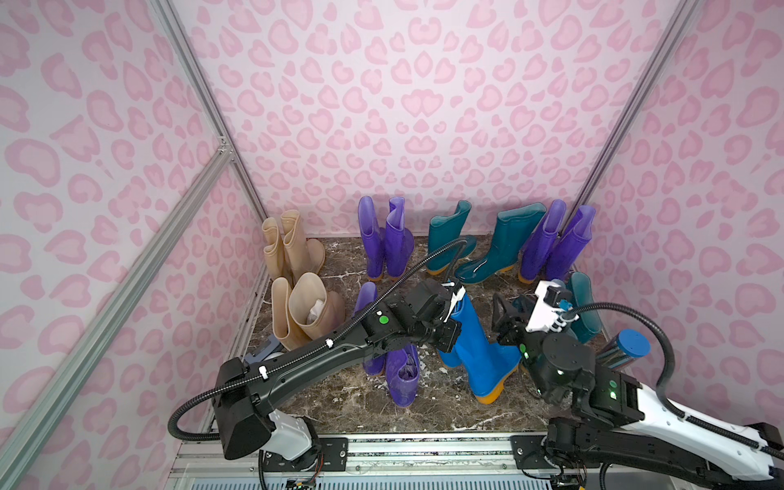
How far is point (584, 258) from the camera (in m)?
1.158
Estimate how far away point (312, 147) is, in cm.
98.7
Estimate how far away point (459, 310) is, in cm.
70.0
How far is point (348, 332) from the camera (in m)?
0.476
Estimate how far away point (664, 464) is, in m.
0.525
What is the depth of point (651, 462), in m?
0.538
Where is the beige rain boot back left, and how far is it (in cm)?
(270, 226), 90.1 cm
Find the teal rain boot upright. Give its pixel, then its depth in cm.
(515, 225), 91.2 cm
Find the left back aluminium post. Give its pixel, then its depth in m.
(252, 214), 1.134 m
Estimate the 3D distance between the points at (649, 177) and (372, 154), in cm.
81.3
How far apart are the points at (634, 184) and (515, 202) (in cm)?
36.0
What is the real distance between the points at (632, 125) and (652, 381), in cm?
73.6
